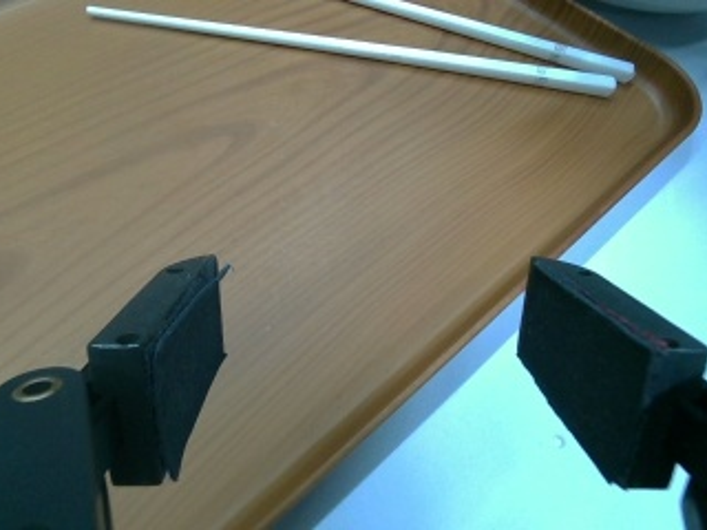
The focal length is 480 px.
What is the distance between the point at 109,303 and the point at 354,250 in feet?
0.284

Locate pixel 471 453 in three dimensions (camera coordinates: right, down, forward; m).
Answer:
(0.036, 0.058, 0.148)

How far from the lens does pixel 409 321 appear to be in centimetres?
16.4

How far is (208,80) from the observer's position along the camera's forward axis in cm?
20.9

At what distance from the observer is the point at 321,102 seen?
0.682 feet

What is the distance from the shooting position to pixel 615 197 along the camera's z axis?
183 millimetres

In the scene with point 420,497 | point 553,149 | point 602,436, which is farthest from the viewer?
point 553,149

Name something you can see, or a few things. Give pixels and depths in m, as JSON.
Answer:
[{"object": "tray", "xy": [191, 166], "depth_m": 0.186}, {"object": "chopsticks", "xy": [356, 45], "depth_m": 0.221}]

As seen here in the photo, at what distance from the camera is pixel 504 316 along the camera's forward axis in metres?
0.171

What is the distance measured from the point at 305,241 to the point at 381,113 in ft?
0.236

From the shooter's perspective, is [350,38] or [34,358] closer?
[34,358]

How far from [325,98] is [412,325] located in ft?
0.357

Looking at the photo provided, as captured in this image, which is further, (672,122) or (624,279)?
(672,122)

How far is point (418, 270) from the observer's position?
17.4 centimetres

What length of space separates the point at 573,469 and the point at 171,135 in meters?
0.188

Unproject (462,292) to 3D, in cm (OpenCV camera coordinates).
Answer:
(3.8, 1.0, 17.1)

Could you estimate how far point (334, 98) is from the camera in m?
0.210

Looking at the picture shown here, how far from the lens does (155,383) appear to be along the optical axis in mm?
67
